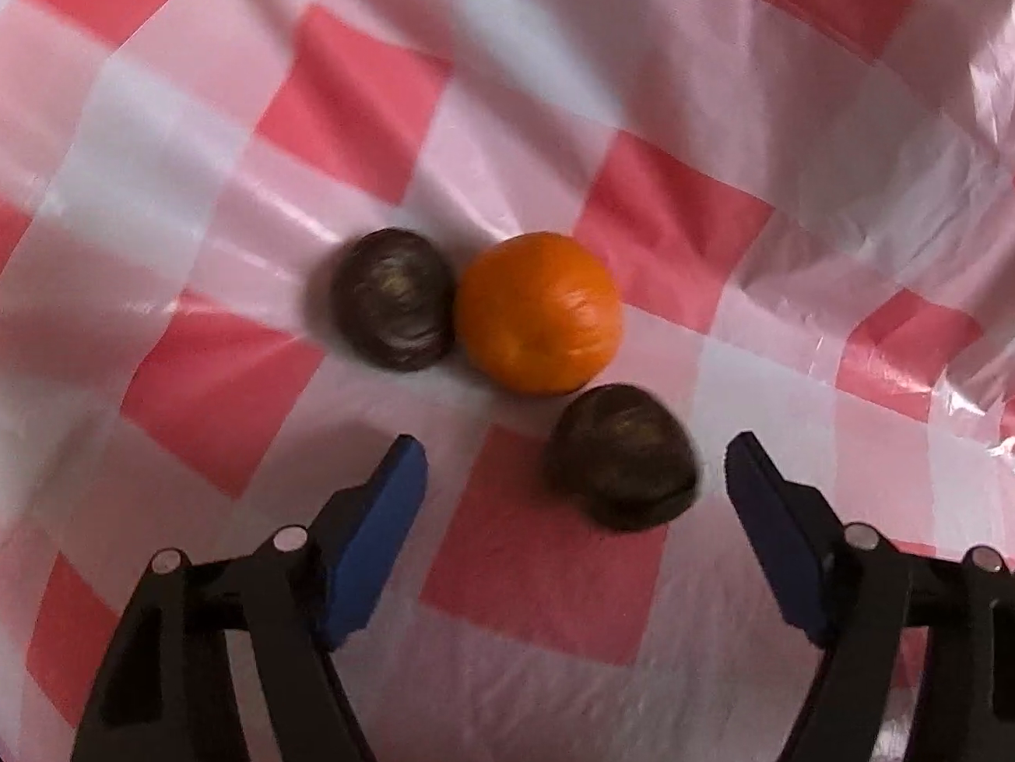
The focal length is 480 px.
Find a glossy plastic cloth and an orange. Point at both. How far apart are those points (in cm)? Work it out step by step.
Glossy plastic cloth: pixel (643, 64), depth ≈ 12.4 cm
Orange: pixel (539, 313), depth ≈ 12.3 cm
Gap across the image ≈ 7.7 cm
Depth gap = 12.4 - 12.3 = 0.1 cm
Total distance = √(gap across the image² + depth gap²) = √(7.7² + 0.1²) = 7.7 cm
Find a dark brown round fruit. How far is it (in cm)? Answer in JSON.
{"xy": [394, 298], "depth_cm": 12.7}
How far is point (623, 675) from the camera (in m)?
0.097
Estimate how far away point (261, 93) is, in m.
0.111
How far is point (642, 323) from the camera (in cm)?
16.6
